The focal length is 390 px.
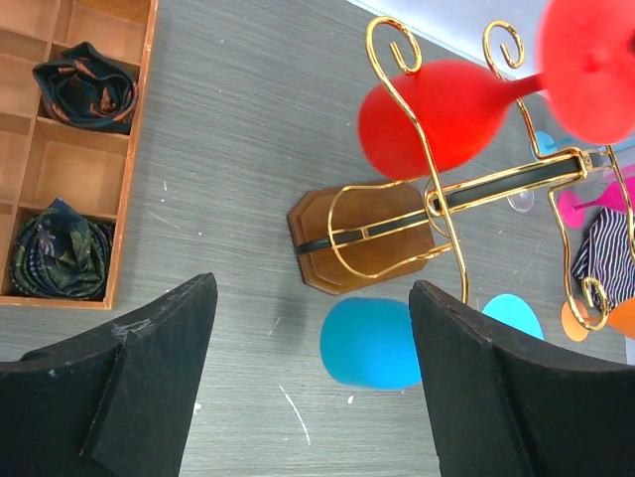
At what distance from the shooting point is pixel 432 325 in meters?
0.121

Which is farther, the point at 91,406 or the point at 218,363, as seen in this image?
the point at 218,363

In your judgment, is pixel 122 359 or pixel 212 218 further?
pixel 212 218

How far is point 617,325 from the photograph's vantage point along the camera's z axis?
0.613 meters

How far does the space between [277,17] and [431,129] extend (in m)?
0.405

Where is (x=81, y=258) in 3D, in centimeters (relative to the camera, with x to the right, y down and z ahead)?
(-20.7, 1.6, 33.8)

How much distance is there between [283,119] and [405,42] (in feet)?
0.919

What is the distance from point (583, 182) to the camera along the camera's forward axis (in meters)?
0.766

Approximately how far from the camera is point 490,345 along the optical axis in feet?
0.274

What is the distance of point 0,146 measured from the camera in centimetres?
37.8

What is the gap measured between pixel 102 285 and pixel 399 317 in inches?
10.70

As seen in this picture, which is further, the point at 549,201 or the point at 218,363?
the point at 549,201

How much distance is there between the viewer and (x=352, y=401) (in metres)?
0.488

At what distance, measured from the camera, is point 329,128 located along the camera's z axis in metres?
0.549

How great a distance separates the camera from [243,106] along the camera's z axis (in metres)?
0.501

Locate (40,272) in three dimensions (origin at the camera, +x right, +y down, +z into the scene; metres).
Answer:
(-0.238, 0.028, 0.329)

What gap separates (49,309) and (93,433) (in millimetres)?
382

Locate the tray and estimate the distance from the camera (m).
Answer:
(127, 189), 0.382 m
